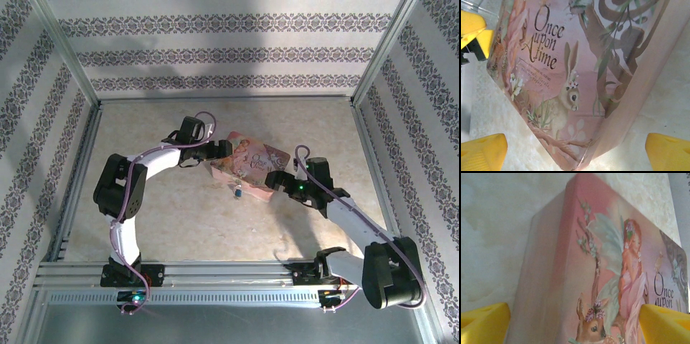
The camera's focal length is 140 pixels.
How far is the tin at 568,279 displaced sideways from the gripper fingers? Use a full sentence.
I need to move sideways to line up with the tin at 568,279, and the move is 0.3 centimetres to the left.

In the wrist image, what vertical offset does the tin at 568,279 have from the end effector's pointing axis? Use a full sentence.
According to the wrist camera, the tin at 568,279 sits relative to the claw's center line at 2.5 centimetres up.

